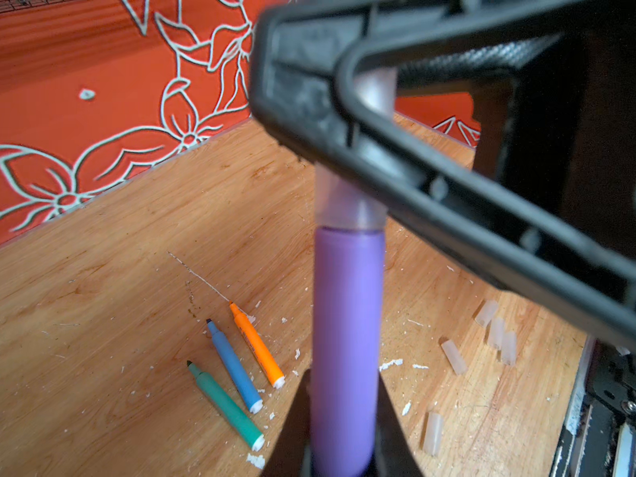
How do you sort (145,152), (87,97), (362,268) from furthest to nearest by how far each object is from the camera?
1. (145,152)
2. (87,97)
3. (362,268)

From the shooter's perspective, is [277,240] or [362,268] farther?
[277,240]

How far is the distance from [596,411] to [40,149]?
32.42 inches

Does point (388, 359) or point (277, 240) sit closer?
point (388, 359)

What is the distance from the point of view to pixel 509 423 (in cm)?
28.9

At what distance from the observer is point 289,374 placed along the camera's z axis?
0.327 m

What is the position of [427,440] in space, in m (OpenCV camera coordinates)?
(0.117, 0.199, 0.283)

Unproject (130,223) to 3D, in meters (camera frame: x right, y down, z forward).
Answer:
(-0.307, -0.024, 0.464)

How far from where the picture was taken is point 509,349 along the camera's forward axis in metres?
0.329

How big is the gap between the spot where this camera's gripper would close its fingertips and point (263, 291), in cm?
30.4

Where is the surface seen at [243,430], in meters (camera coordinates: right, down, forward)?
(-0.075, 0.184, 0.289)

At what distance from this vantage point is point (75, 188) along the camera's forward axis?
498 millimetres

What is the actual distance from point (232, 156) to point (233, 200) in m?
0.122

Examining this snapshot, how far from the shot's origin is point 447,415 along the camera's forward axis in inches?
11.67

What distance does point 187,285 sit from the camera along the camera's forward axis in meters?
0.398

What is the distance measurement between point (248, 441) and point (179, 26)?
601mm

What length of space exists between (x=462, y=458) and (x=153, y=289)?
0.425 m

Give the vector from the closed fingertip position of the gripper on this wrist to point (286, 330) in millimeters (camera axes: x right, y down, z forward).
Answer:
(-45, 64, 260)

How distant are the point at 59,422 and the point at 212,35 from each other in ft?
1.938

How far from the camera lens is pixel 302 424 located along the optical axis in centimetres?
7.0

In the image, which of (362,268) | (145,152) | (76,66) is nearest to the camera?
(362,268)

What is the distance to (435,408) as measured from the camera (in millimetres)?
301

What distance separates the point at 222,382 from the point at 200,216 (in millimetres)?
256

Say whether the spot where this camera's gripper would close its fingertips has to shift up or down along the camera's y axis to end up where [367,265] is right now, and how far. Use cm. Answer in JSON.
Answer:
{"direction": "up", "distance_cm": 4.3}

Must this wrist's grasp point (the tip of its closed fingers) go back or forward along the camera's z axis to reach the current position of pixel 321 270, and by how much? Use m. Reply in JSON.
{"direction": "back", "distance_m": 0.041}

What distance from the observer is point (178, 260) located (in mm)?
421

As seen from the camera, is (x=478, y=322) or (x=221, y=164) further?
(x=221, y=164)
